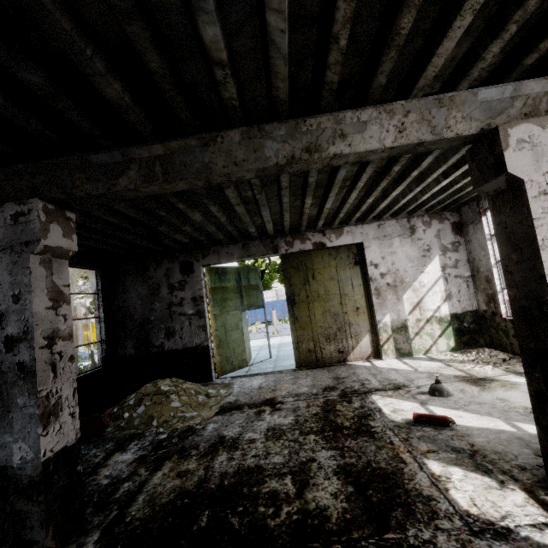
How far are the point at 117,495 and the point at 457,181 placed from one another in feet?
28.8

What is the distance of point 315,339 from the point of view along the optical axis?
923 centimetres

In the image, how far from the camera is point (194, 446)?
4.90 m

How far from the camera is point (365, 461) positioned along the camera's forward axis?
3.82 m

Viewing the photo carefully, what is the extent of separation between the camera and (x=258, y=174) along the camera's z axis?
11.0 ft

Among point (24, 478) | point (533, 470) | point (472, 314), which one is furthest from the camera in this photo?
point (472, 314)

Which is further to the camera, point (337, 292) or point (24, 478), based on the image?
point (337, 292)

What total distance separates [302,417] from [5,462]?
4.37 metres

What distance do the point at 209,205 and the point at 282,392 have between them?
495cm

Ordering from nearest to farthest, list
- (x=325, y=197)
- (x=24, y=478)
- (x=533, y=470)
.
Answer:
(x=24, y=478), (x=533, y=470), (x=325, y=197)

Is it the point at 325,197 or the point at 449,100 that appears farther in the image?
the point at 325,197

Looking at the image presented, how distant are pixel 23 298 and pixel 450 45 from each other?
200 inches

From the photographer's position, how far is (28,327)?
305cm

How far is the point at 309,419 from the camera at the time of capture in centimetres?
532

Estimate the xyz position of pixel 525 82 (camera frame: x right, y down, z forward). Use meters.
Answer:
(2.65, -2.02, 2.89)

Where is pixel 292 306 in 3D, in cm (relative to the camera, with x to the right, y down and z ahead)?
(63, 113, 937)

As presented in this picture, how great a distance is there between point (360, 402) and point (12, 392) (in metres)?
5.67

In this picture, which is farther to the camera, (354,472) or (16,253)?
(354,472)

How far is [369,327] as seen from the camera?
916 cm

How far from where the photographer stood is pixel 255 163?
10.4 feet

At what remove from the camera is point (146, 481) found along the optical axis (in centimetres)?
406

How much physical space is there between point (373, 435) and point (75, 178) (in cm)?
560

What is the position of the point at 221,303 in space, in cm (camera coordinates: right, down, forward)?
(-191, 107, 995)
